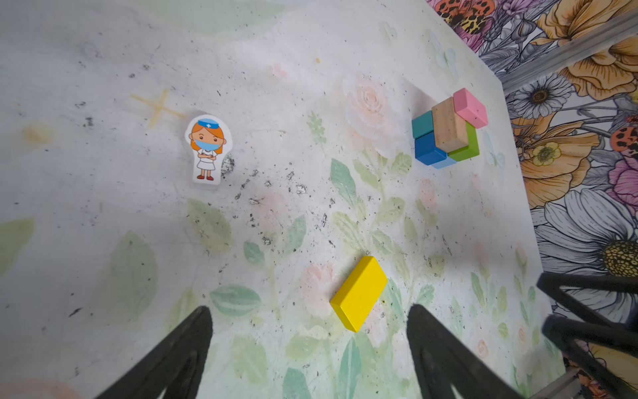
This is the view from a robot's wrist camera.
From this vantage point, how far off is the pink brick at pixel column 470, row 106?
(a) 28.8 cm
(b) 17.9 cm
a
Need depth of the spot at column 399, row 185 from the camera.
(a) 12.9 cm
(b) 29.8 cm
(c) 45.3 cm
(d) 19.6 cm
b
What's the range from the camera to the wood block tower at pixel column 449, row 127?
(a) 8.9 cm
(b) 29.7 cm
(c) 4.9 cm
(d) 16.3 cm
b
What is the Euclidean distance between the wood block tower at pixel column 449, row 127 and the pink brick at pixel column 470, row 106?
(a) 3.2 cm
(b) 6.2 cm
a
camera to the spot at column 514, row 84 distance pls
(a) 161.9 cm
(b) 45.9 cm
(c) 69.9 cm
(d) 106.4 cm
c
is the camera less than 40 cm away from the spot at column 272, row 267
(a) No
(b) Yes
b
